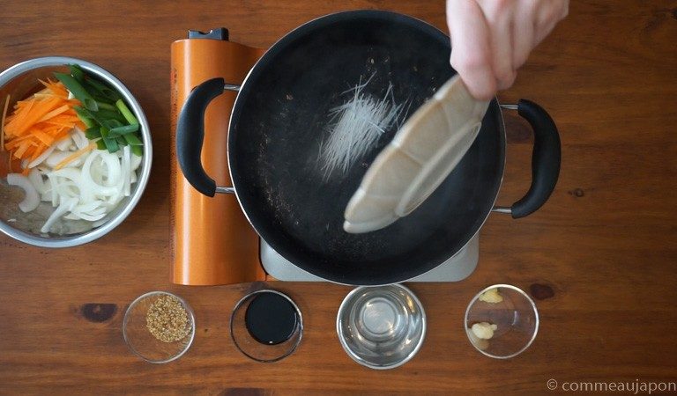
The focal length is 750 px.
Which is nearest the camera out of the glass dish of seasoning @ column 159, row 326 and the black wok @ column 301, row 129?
The black wok.

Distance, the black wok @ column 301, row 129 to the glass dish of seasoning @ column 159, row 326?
300 mm.

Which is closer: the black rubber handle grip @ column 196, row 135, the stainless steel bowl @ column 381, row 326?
The black rubber handle grip.

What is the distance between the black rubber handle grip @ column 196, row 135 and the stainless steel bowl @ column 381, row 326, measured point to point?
332 mm.

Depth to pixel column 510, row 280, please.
879 mm.

